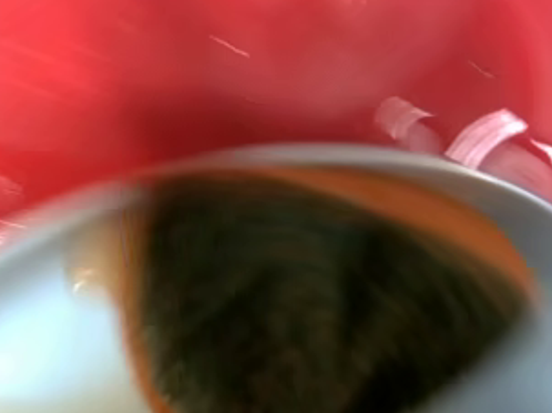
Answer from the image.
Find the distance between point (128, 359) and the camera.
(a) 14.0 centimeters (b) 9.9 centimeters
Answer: b
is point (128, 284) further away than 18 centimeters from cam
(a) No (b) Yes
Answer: a
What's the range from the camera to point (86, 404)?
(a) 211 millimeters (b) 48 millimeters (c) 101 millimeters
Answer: c
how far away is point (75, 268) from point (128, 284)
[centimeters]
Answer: 0.9 centimeters
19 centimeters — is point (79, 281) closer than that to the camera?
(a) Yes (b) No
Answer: a
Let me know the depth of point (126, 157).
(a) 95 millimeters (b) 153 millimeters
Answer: a
